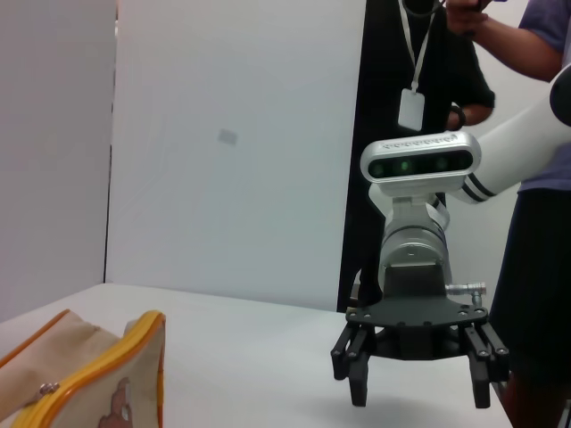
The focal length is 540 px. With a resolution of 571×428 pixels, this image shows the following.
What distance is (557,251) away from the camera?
0.785 metres

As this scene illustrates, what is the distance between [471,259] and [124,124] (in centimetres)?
117.1

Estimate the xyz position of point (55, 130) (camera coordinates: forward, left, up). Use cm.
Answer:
(77.8, 31.7, 12.2)

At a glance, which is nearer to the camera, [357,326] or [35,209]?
[357,326]

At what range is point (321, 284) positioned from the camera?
2.915ft

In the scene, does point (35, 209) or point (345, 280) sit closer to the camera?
point (35, 209)

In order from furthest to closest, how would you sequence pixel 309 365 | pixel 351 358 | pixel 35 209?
pixel 35 209 → pixel 309 365 → pixel 351 358

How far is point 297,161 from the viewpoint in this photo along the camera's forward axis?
2.908 feet

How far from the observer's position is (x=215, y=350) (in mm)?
649

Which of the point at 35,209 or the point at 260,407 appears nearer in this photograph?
the point at 260,407

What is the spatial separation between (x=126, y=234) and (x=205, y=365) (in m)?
0.413

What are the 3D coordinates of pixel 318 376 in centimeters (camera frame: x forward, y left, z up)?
(59.4, -4.3, -17.5)

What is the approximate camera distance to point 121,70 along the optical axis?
0.925 metres

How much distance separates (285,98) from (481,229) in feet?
3.340

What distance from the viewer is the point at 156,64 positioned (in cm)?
91.5

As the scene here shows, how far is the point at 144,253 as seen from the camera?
0.944 meters

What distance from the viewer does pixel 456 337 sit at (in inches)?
14.99

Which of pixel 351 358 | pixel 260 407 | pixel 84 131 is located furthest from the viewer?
pixel 84 131

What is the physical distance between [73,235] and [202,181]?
0.725 feet

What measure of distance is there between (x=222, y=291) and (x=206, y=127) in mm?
276

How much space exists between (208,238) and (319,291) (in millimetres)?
208

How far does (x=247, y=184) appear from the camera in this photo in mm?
905

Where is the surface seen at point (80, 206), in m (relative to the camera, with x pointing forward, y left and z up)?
(0.860, 0.312, 0.016)
